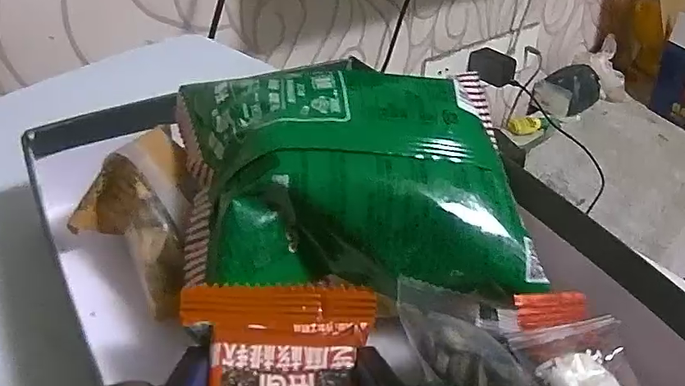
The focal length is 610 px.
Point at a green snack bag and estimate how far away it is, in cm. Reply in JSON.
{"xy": [343, 168], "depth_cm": 18.1}
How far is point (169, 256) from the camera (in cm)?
21.3
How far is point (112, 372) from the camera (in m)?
0.20
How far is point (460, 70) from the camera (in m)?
0.93
